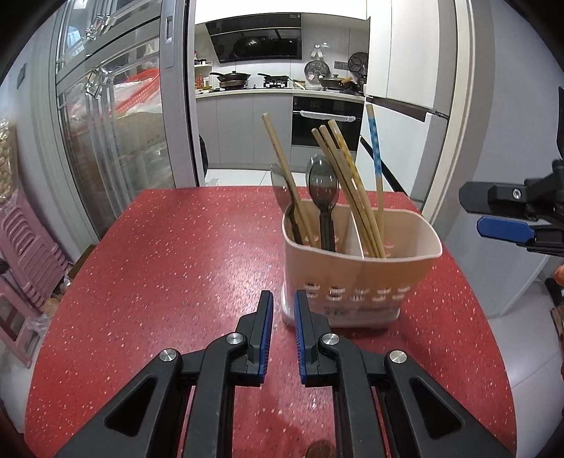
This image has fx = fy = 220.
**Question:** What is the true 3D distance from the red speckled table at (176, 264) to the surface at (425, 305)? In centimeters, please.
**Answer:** ~39.7 centimetres

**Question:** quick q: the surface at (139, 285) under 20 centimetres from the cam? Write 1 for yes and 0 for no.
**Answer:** 0

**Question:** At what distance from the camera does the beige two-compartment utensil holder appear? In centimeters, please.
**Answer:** ~17.5 centimetres

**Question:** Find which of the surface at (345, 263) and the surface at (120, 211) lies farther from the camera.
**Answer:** the surface at (120, 211)

